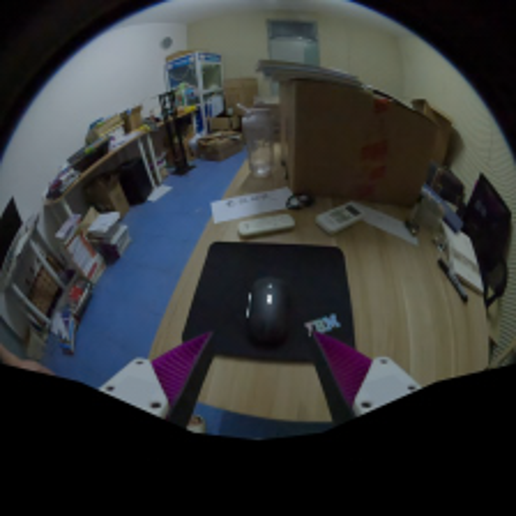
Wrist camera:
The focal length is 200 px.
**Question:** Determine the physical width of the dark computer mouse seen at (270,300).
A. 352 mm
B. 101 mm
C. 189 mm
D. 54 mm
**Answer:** D

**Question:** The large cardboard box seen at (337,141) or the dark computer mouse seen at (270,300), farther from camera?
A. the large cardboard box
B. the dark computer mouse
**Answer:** A

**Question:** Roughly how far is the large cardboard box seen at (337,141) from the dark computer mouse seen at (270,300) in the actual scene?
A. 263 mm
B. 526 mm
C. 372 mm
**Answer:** C

